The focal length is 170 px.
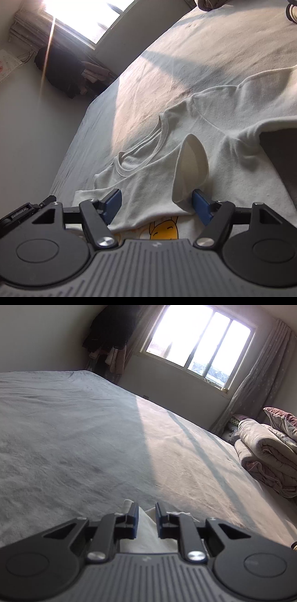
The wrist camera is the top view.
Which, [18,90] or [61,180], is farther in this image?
[18,90]

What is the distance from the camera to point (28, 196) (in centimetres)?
139.1

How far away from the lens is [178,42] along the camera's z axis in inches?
23.14

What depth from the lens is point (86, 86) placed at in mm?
2359

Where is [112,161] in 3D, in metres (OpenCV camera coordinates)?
(-0.087, 0.033, 0.411)

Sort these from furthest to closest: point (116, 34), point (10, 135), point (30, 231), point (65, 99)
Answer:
1. point (65, 99)
2. point (116, 34)
3. point (10, 135)
4. point (30, 231)

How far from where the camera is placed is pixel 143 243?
0.192 ft

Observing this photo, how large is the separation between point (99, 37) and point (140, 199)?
270.3 centimetres

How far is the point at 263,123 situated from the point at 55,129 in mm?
2280

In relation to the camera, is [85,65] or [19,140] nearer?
[19,140]

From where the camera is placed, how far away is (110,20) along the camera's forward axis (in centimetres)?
191.5

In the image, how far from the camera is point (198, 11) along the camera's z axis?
2.359ft

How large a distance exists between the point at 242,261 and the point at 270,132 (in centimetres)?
13.4

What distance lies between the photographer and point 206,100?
231mm

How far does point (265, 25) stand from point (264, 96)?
0.673 ft

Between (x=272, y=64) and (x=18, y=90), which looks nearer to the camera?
(x=272, y=64)

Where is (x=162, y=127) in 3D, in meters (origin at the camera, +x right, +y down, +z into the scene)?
(0.023, -0.035, 0.278)

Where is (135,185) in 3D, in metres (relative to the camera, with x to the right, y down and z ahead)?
(-0.020, 0.054, 0.248)

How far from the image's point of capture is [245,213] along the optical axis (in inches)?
3.22

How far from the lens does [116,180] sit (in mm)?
329

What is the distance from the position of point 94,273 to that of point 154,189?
0.177 meters

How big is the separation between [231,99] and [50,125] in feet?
7.357

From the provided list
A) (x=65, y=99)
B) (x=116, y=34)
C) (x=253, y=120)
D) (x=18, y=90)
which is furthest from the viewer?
(x=65, y=99)
